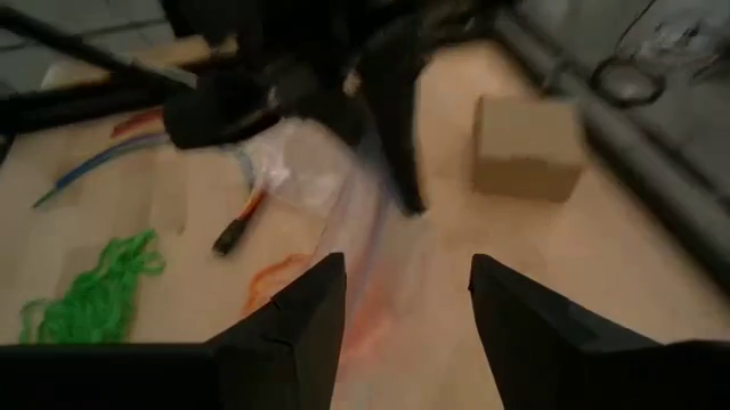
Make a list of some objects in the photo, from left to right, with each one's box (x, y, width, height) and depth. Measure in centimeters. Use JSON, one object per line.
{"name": "green string bundle", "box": [19, 230, 146, 114], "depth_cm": 32.8}
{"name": "orange string", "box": [242, 254, 68, 63], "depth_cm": 35.5}
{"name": "brown cardboard box", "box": [473, 97, 111, 105], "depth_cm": 37.5}

